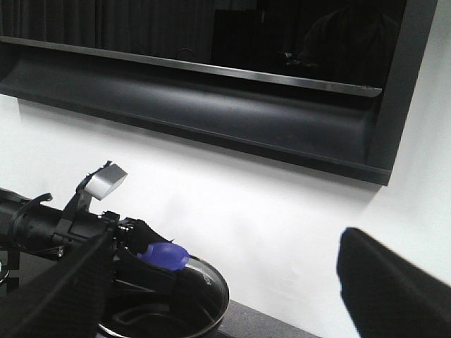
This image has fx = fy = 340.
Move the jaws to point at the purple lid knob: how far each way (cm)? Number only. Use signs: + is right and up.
(-7.0, -19.5)

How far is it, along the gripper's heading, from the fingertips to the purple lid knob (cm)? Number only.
27.0

